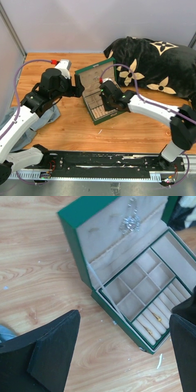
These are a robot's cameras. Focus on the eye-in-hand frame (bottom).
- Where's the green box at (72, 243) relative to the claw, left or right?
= left
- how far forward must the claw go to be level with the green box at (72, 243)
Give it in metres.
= 0.107
